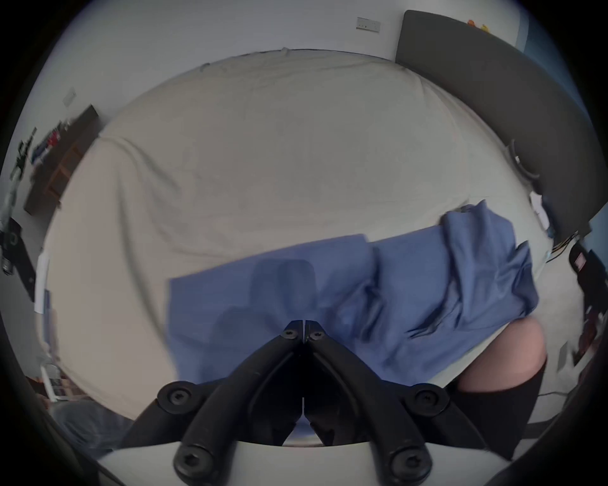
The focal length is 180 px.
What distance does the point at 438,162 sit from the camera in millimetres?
235

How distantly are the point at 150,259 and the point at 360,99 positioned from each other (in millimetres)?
482

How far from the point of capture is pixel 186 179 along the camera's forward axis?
0.20 metres

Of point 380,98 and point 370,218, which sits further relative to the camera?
point 380,98

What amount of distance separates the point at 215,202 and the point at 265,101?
10.39 inches

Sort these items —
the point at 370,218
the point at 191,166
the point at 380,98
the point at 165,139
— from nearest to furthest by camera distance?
the point at 370,218, the point at 191,166, the point at 165,139, the point at 380,98

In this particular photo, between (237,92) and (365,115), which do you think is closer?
(365,115)

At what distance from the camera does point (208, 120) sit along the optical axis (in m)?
0.27

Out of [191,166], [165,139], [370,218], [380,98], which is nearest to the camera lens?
[370,218]

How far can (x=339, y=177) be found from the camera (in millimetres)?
204

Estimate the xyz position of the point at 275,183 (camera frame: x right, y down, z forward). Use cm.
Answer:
(-3.3, -6.9, 19.7)

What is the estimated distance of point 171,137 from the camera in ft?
0.81

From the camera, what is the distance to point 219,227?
0.17m

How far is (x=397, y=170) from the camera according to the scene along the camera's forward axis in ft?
0.71

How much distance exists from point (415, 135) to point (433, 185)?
135mm

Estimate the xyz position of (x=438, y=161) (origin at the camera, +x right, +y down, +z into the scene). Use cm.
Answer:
(23.4, -14.4, 23.6)

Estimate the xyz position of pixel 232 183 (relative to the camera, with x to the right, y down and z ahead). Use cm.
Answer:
(-8.5, -7.3, 19.7)

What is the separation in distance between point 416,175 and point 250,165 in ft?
0.75

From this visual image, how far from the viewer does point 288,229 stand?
176 mm

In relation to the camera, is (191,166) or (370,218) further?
(191,166)

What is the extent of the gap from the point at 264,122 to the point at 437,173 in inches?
11.61

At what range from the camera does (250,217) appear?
17.9cm

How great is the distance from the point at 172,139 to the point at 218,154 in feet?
0.49
